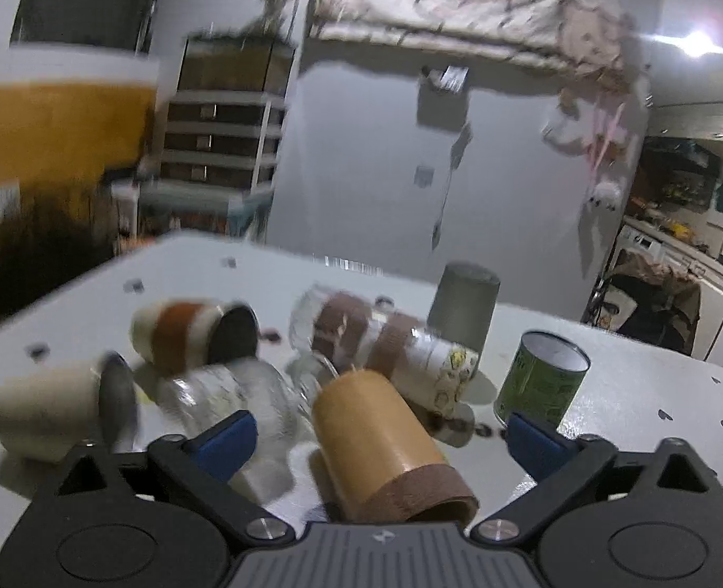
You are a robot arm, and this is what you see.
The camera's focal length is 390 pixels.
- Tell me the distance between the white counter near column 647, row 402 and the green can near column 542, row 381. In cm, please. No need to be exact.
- About 27 centimetres.
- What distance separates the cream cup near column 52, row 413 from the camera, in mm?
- 181 millimetres from the camera.
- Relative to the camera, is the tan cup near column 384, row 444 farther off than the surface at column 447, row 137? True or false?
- False.
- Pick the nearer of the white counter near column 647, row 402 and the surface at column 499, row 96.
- Closer: the white counter near column 647, row 402
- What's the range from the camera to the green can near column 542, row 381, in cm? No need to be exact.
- I'd estimate 32 centimetres.
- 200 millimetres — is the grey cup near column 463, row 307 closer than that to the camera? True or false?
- False.
